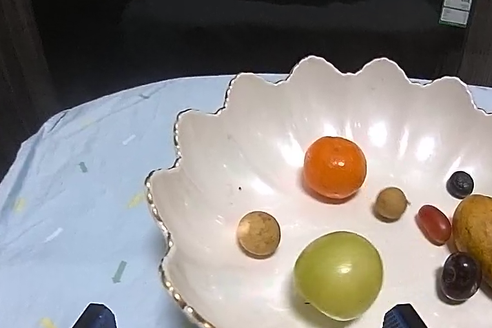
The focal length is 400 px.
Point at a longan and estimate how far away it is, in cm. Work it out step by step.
Pixel: (257, 234)
Endpoints: (258, 211), (258, 258)
Apparent size = 258 - 211 = 47 px
Real size ≈ 2.8 cm
Distance from the camera = focal length · real size / apparent size = 400 · 2.8 / 47 = 23.8 cm
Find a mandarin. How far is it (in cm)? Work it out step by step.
Pixel: (334, 168)
Endpoints: (303, 163), (366, 174)
Apparent size = √((366 - 303)² + (174 - 163)²) = 64 px
Real size ≈ 4.4 cm
Distance from the camera = focal length · real size / apparent size = 400 · 4.4 / 64 = 27.5 cm
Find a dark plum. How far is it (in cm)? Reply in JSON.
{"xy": [461, 275], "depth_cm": 20.8}
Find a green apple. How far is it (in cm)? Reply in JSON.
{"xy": [339, 275], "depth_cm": 18.6}
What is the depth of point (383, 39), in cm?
46.8
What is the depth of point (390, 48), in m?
0.477
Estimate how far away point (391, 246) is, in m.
0.252
